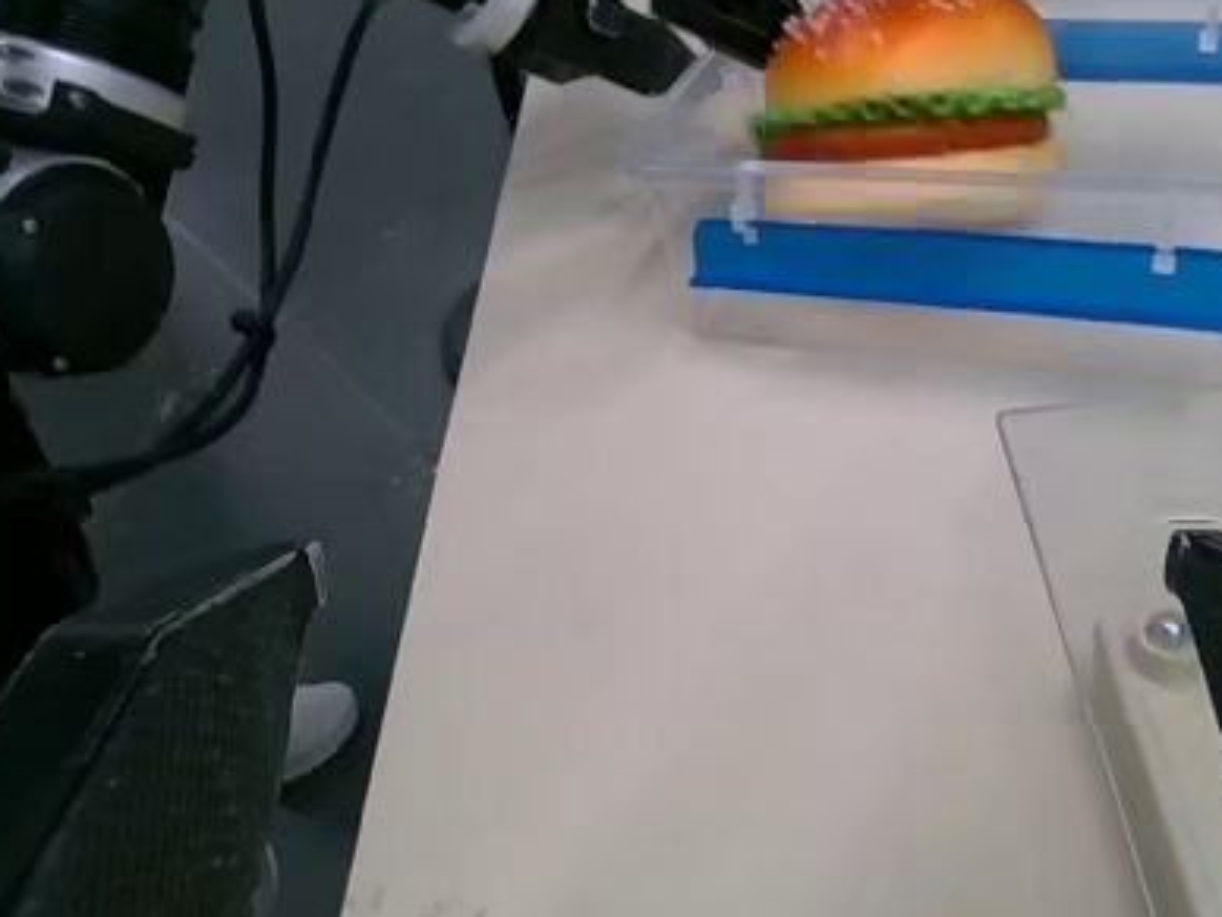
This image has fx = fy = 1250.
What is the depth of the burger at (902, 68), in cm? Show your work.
Actual span: about 8.5 cm
Edges: (770, 61), (1057, 78)
Span in pixels = sqrt((1057 - 770)^2 + (78 - 61)^2) = 288 px
Distance from the camera = focal length * actual span / span in pixels = 1250 * 8.5 / 288 = 36.9 cm
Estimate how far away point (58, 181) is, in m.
0.35
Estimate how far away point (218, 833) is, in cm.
7.9
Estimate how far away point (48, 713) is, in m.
0.07
